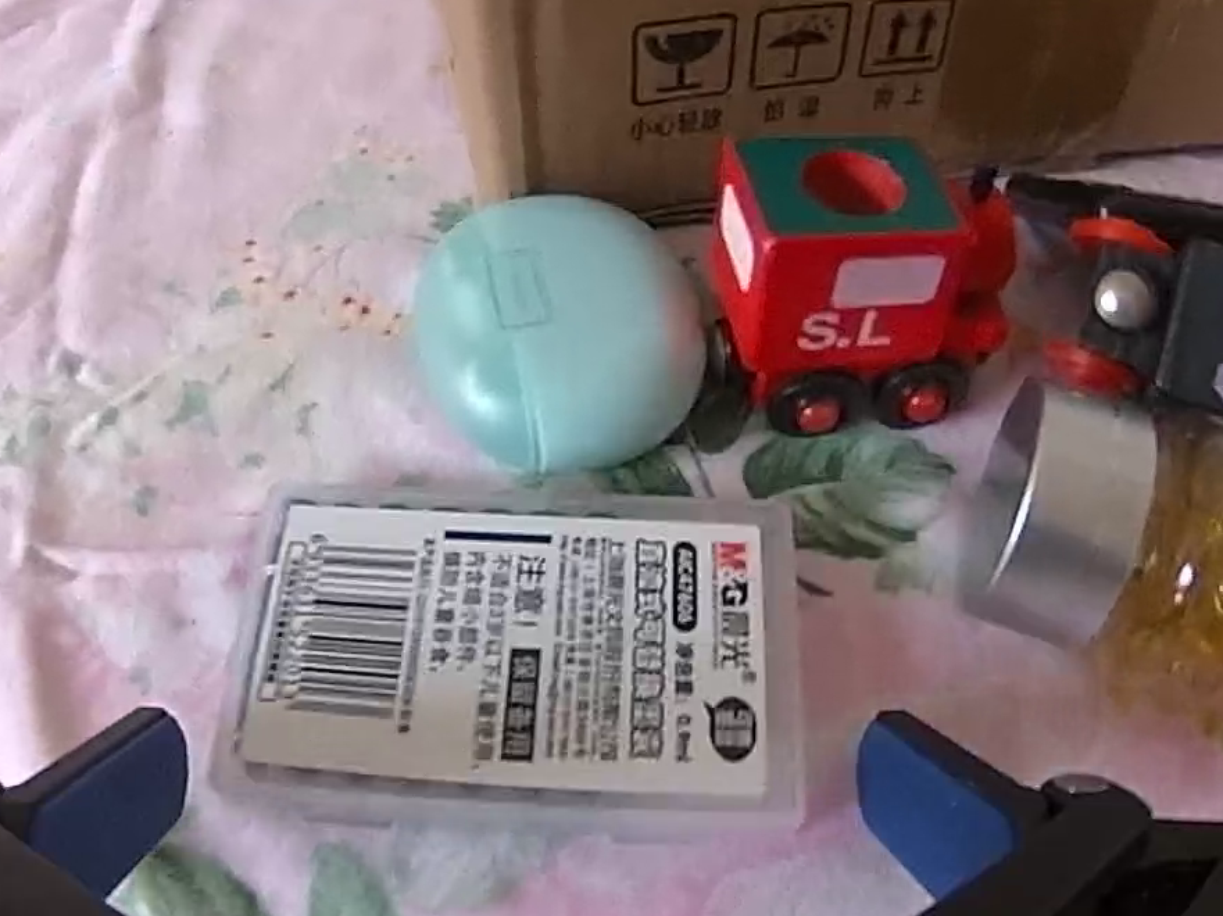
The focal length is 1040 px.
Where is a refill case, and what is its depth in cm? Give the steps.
Pixel: (529, 654)
Endpoints: (238, 648), (795, 671)
Apparent size = sqrt((795 - 238)^2 + (671 - 648)^2) = 557 px
Actual size: about 8.6 cm
Depth = focal length * actual size / apparent size = 1040 * 8.6 / 557 = 16.1 cm
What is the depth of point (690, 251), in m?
0.209
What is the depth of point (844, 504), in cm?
17.5
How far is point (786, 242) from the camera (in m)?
0.146
